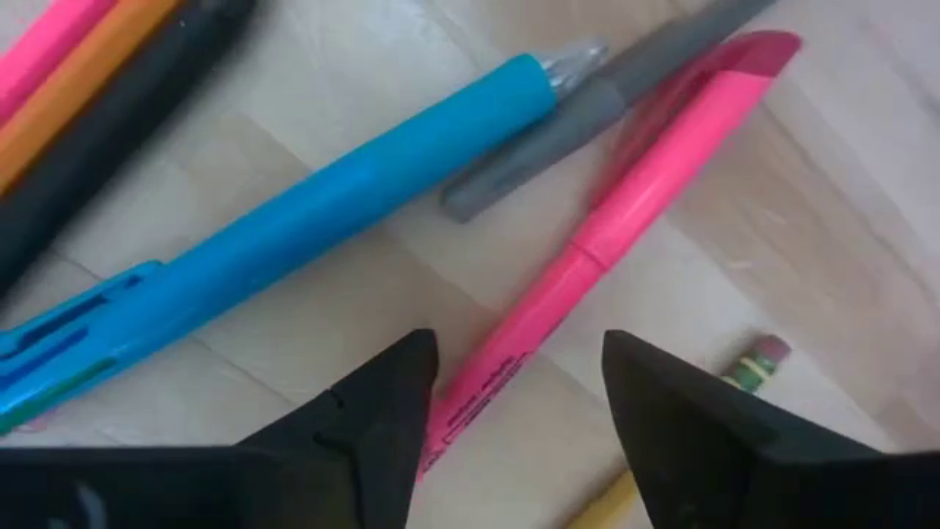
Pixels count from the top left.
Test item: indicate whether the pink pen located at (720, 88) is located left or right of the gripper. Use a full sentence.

To line up with the pink pen located at (720, 88), the gripper must shift right.

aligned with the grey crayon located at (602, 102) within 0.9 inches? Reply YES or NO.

NO

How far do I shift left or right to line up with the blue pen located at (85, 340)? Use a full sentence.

The horizontal offset in the image from the tool tip to the blue pen located at (85, 340) is 2.9 inches to the left.

